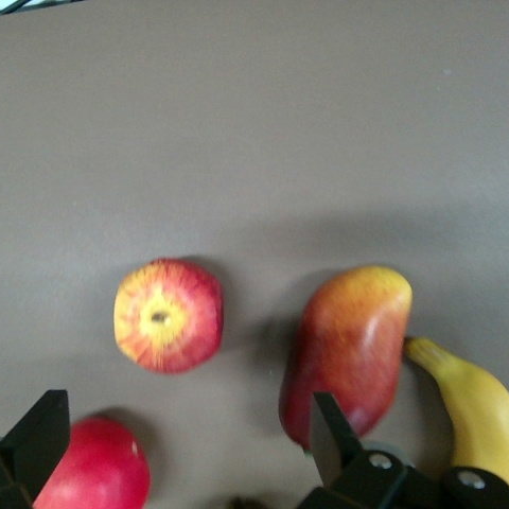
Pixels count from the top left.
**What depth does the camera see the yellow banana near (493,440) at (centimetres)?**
24.6 cm

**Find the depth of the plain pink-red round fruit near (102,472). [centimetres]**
24.5 cm

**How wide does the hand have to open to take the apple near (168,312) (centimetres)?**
6.3 cm

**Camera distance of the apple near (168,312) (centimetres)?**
23.5 cm

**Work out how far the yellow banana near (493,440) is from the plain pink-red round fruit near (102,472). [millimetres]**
237 mm

